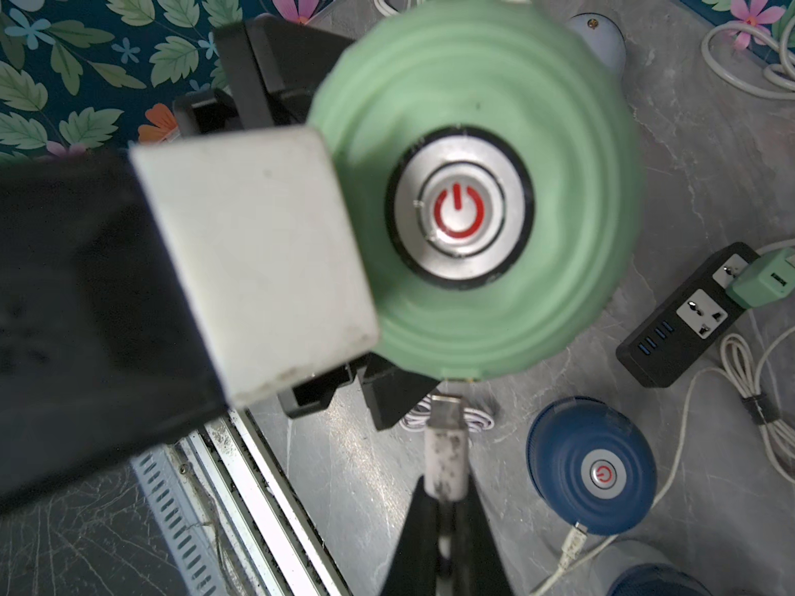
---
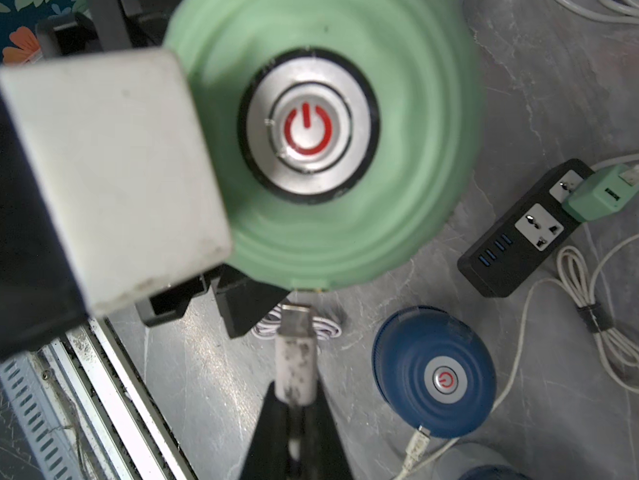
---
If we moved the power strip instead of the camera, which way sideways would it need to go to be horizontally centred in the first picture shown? left
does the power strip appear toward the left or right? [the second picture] right
